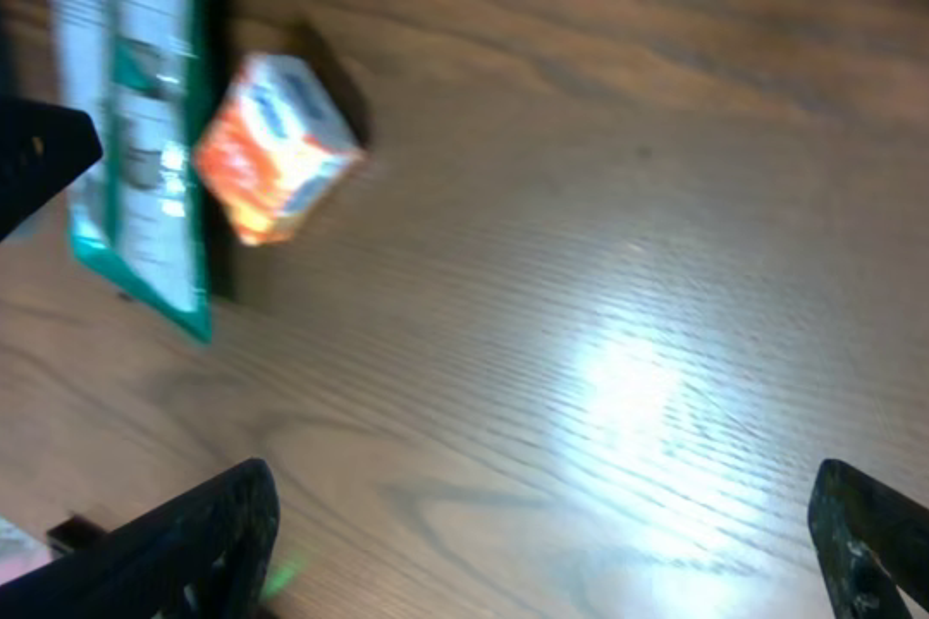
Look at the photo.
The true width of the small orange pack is 7.1 centimeters.
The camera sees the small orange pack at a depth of 23.4 centimeters.
